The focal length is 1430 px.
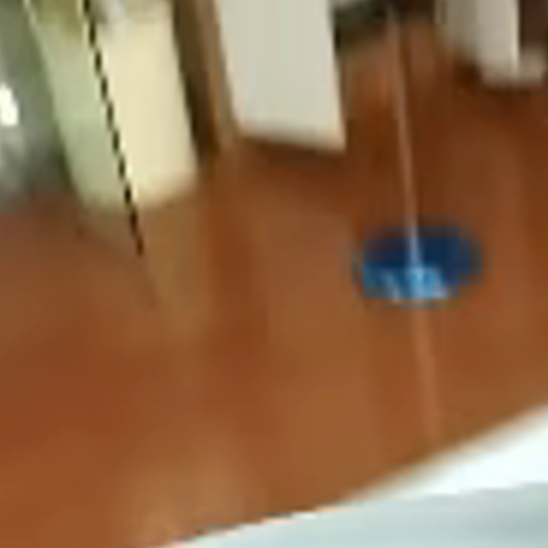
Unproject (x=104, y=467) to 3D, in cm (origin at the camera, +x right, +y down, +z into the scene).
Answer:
(-26.2, 29.9, 219.7)

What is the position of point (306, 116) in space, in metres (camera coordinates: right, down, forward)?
(0.061, -0.304, 2.844)

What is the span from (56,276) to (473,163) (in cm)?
83.7

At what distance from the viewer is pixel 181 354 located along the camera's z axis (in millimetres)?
2444

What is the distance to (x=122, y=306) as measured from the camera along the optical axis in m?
2.612

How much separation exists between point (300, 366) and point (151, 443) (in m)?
0.289

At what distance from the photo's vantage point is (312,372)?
234.4 centimetres

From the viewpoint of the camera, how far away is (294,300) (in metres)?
2.539

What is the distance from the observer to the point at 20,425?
2.331m

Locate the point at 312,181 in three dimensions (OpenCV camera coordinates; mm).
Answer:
(75, -182, 2907)

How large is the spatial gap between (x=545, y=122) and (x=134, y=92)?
2.728 feet

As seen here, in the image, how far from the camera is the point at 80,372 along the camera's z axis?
8.015 ft

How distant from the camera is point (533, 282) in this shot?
8.133 feet

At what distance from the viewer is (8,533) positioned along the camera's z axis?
208.8 cm

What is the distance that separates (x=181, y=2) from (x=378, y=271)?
63.9 centimetres

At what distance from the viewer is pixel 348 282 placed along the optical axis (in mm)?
2564

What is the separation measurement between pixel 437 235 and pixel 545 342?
40.3 cm
